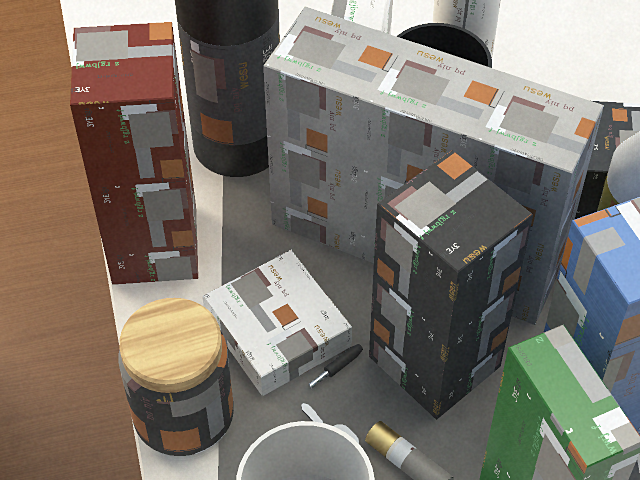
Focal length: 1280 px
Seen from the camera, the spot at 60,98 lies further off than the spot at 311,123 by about 105.8 cm.
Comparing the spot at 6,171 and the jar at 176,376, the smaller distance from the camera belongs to the jar at 176,376.
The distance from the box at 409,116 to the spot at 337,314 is 16.9 cm.
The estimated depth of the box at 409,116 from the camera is 84.8 cm.
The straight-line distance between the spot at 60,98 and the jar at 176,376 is 121.7 cm.
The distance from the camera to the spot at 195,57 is 95.1 cm.
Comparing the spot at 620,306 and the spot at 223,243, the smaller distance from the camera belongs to the spot at 620,306.
